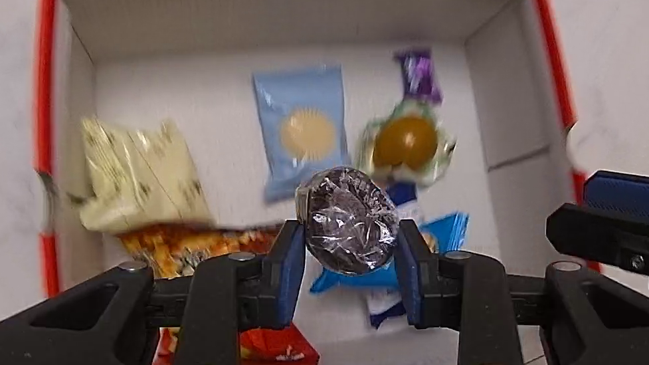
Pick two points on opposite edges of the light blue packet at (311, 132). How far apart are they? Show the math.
True size ≈ 5.3 cm
Edge pixels: (263, 137), (344, 129)
Size in the image = √((344 − 263)² + (137 − 129)²) = 81 px
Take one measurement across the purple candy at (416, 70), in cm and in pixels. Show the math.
True size ≈ 3.9 cm
Edge pixels: (412, 49), (424, 102)
Size in the image = √((424 − 412)² + (102 − 49)²) = 54 px
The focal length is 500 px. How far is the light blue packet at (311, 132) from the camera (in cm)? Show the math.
Distance from the camera = focal length × true size / size in the image = 500 × 5.3 / 81 = 32.7 cm
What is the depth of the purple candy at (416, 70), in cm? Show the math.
Distance from the camera = focal length × true size / size in the image = 500 × 3.9 / 54 = 36.1 cm
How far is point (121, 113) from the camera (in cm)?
30.3
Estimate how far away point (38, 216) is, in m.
0.274
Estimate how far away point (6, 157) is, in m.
0.276
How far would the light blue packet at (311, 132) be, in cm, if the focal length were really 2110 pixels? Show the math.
Distance from the camera = focal length × true size / size in the image = 2110 × 5.3 / 81 = 138.1 cm
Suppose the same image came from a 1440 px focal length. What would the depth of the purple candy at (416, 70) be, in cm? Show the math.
Distance from the camera = focal length × true size / size in the image = 1440 × 3.9 / 54 = 104.0 cm
